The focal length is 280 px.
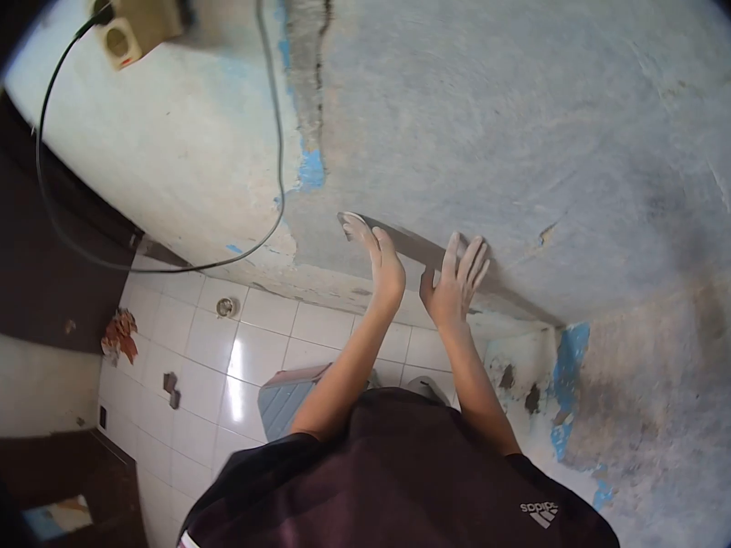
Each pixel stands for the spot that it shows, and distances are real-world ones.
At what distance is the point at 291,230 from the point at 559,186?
49.3 cm

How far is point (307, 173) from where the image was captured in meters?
0.367

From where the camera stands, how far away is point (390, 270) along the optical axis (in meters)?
0.418

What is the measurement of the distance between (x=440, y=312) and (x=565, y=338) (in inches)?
26.44

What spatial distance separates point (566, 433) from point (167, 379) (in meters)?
1.855

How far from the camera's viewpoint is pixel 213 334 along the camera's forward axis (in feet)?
4.249

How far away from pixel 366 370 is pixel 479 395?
190mm

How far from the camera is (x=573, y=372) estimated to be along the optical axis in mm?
692

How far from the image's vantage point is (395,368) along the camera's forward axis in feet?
4.490

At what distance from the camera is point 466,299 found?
0.478m

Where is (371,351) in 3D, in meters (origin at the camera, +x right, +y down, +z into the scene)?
(0.008, 0.114, 0.402)

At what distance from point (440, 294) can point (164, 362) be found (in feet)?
5.248

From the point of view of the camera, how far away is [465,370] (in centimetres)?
42.7

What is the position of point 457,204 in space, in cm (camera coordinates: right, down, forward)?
(12.5, -9.5, 36.1)

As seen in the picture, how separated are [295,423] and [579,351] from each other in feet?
2.852

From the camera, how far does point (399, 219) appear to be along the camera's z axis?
0.443 metres

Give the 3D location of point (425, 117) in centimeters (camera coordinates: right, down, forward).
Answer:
(5.6, -15.3, 23.9)

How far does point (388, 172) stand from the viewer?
0.338 m
